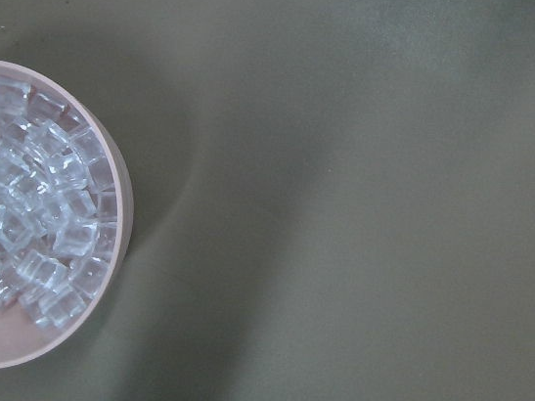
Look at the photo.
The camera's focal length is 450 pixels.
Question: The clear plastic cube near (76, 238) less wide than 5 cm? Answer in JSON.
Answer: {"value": true}

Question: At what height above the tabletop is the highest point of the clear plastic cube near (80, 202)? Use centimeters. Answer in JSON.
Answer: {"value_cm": 5.6}

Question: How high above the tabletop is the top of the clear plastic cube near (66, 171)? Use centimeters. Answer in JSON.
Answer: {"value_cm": 6.3}

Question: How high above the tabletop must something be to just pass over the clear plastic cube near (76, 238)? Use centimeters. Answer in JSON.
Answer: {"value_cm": 6.2}

